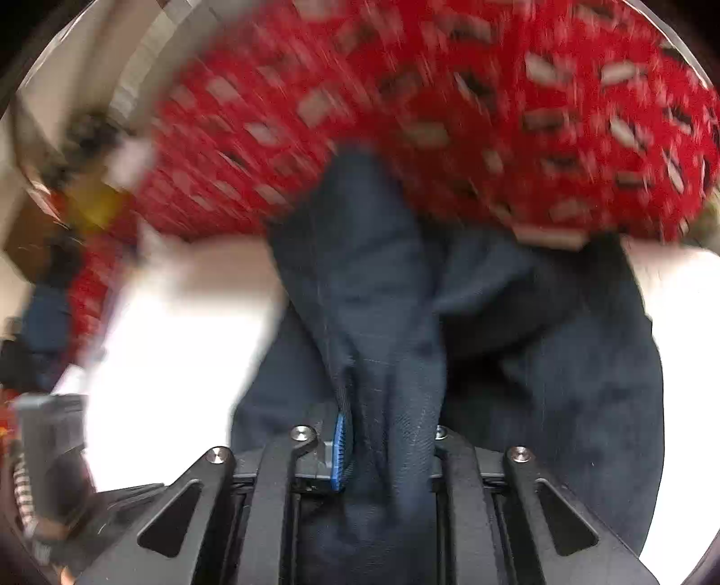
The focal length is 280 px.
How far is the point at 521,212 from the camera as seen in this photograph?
25.5cm

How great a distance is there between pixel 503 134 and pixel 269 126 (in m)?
0.256

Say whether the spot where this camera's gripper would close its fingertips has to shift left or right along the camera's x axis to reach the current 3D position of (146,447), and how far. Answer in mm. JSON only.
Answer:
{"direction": "left", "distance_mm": 309}

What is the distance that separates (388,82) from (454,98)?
0.062m

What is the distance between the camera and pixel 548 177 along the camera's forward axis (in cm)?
20.6

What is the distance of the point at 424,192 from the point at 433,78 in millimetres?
133

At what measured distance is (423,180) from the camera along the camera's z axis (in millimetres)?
273

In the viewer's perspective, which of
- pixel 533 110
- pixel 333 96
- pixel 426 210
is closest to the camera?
pixel 533 110

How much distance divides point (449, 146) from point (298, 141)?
0.172 metres

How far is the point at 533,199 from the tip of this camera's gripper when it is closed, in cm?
25.8

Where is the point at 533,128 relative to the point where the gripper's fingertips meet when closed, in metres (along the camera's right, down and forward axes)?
(0.154, -0.196, 0.044)

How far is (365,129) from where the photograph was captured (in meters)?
0.243

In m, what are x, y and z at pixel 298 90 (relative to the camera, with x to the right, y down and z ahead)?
(-0.066, -0.225, 0.218)

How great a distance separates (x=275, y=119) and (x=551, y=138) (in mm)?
291

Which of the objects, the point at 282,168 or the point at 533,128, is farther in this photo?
the point at 282,168

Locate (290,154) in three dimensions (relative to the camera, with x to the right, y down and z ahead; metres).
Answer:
(-0.086, -0.186, 0.296)

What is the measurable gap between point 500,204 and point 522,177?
0.142ft

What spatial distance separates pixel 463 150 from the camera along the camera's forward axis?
22.7cm

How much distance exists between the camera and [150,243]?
581 mm

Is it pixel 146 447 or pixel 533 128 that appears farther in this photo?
pixel 146 447

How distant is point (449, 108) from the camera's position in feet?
0.640

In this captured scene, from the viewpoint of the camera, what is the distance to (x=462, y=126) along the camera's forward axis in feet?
0.676

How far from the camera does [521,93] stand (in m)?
0.151

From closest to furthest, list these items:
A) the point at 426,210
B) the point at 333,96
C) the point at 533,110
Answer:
the point at 533,110 < the point at 333,96 < the point at 426,210

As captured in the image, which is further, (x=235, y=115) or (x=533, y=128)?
(x=235, y=115)

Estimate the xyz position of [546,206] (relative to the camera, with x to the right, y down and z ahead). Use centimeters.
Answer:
(19.9, -10.6, 23.5)
